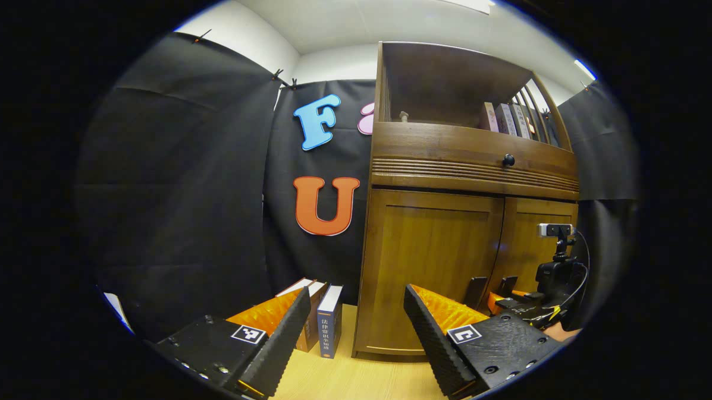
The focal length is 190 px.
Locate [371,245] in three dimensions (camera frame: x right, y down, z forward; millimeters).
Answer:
(29, 98, 346)

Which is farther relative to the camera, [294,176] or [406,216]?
[294,176]

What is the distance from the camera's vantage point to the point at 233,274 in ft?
2.064

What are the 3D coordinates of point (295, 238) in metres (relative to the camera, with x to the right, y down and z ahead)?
(-0.278, 0.200, 0.828)

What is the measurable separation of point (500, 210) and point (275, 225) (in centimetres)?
87.1

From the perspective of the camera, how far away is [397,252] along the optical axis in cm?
33.9

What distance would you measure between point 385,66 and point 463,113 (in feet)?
1.314

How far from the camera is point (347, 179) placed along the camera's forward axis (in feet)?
2.601

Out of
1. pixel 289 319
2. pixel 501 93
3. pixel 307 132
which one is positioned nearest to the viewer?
pixel 289 319

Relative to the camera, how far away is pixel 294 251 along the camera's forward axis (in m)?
0.833

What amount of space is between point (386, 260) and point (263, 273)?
69.4cm

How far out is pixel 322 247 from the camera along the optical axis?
0.813 m

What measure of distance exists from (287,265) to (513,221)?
924mm

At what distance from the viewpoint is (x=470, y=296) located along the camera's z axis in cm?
29.3

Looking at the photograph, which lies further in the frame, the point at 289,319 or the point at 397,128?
the point at 397,128

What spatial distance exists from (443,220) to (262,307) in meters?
0.319

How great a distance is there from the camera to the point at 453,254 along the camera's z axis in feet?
1.046

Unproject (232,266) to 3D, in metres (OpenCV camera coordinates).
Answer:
(-0.525, 0.311, 0.632)

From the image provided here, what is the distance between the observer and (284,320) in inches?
3.39

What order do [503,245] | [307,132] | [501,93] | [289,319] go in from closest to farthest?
[289,319], [503,245], [501,93], [307,132]

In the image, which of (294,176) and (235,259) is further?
(294,176)

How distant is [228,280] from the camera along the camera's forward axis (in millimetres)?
604

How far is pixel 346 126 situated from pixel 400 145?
575 millimetres
